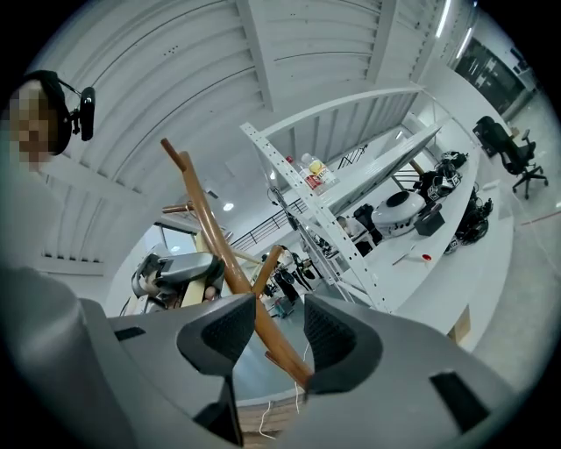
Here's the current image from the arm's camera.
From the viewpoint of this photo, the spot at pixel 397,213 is 69 cm away.
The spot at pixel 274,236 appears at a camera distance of 609 cm.
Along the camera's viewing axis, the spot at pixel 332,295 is 244 cm out.
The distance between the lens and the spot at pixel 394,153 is 43 cm.
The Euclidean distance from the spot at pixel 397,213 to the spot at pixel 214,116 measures 188 cm.
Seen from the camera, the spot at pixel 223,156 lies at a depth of 160 cm.
